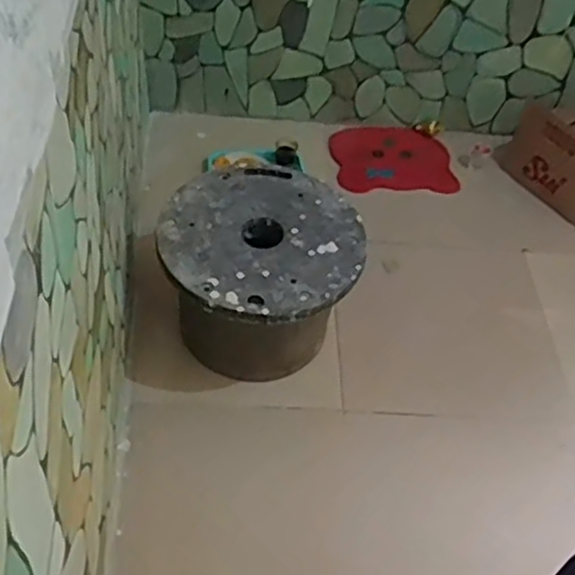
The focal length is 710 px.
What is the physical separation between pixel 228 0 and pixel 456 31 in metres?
0.72

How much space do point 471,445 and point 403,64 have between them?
124.6cm

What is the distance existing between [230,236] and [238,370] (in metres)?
0.37

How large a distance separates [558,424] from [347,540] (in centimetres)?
61.6

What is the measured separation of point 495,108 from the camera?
2427 mm

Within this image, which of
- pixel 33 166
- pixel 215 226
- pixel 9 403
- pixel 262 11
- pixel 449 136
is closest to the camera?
pixel 9 403

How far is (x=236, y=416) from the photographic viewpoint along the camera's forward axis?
181.4 centimetres

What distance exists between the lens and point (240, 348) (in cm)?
184.5

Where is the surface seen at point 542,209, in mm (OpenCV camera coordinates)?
(815, -251, 2312)

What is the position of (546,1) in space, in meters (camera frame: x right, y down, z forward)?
(0.763, -0.845, 2.121)

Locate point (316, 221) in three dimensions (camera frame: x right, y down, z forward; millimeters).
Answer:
(71, -159, 1731)

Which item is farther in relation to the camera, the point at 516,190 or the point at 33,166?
the point at 516,190

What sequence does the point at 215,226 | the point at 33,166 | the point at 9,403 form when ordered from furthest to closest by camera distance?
the point at 215,226 → the point at 33,166 → the point at 9,403

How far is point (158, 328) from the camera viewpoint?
1837mm

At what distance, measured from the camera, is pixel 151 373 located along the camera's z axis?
186.2 cm

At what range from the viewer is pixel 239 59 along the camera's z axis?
7.595 ft

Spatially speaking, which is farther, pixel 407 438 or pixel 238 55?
pixel 238 55

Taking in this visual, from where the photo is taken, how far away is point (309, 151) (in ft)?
7.87

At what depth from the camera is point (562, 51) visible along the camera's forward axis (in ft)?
7.51

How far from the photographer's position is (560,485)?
71.44 inches

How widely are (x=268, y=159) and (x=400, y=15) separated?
597 millimetres

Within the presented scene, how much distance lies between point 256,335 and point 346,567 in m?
0.63
